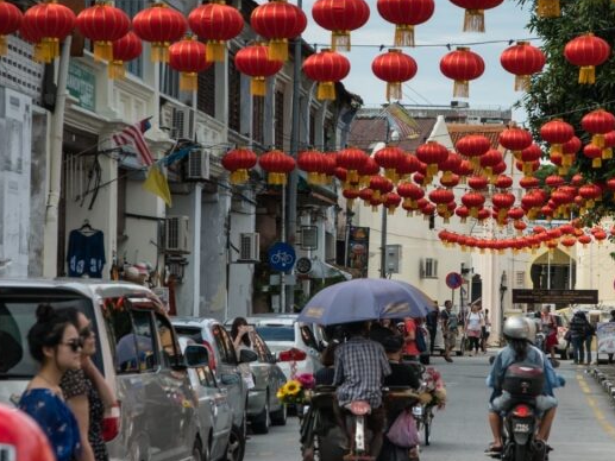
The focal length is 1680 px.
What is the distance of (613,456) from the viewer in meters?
21.6

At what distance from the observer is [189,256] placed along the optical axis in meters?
35.8

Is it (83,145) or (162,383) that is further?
(83,145)

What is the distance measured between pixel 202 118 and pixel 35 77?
476 inches

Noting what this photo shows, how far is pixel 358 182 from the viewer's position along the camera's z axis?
106 ft

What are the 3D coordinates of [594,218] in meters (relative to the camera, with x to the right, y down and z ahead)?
(8.05, -0.35, 46.93)

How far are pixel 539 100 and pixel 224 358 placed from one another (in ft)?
72.9

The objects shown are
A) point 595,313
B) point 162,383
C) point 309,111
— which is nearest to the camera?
point 162,383

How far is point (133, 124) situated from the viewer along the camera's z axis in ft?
95.6

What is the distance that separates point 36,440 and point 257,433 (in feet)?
71.7

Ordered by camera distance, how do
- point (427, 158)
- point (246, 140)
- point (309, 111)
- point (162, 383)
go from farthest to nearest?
point (309, 111) → point (246, 140) → point (427, 158) → point (162, 383)

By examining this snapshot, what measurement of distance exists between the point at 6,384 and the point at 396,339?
25.5 ft

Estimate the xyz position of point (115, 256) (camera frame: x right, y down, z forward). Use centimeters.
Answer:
(-347, 47, 3088)

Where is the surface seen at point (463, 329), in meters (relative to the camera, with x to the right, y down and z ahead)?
(6.39, 4.08, 68.82)

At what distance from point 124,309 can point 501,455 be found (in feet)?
24.8

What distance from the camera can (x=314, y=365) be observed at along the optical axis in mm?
28343

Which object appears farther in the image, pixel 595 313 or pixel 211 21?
pixel 595 313

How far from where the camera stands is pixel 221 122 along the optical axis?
38567 millimetres

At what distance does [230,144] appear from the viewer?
39651 mm

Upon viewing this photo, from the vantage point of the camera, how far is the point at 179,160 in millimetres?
34282

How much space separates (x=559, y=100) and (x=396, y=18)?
24896mm

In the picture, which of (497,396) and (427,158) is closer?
(497,396)

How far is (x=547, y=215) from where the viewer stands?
4268 cm
